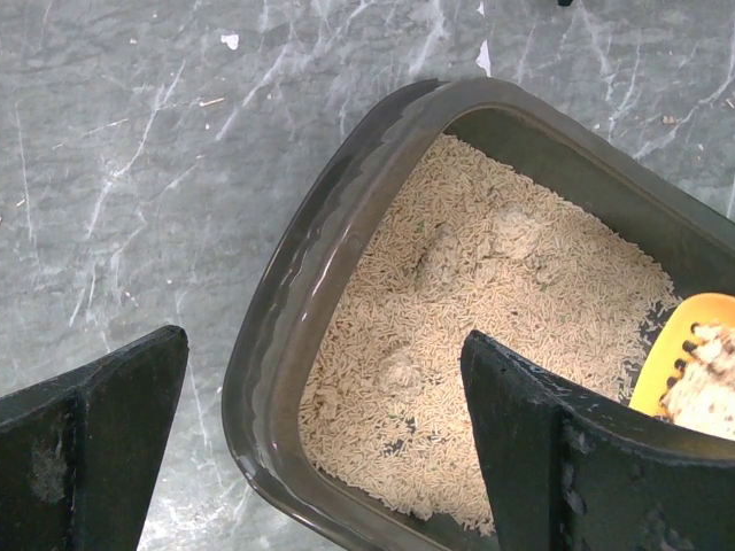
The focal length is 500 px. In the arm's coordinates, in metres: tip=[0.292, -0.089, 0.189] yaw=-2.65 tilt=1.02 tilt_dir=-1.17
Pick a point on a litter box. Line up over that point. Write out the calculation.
Litter box: pixel (716, 261)
Going straight down, the gripper lands at: (306, 337)
Offset right in the image ≈ 0.248 m
Offset up in the image ≈ 0.048 m
Image right, in the arm's axes = (cos(yaw), sin(yaw)) = (cos(-2.65), sin(-2.65)) = (-0.882, -0.472)
Image up, in the arm's axes = (-sin(yaw), cos(yaw)) = (0.472, -0.882)
Move = offset right × image right + offset up × image up = 0.248 × (-0.882, -0.472) + 0.048 × (0.472, -0.882) = (-0.196, -0.159) m
Target = tip + move = (0.292, -0.089) + (-0.196, -0.159) = (0.096, -0.248) m
Length of the move = √((-0.196)² + (-0.159)²) = 0.252 m
Lined up before the move (within 0.02 m)? 0.252 ≥ 0.02, so no
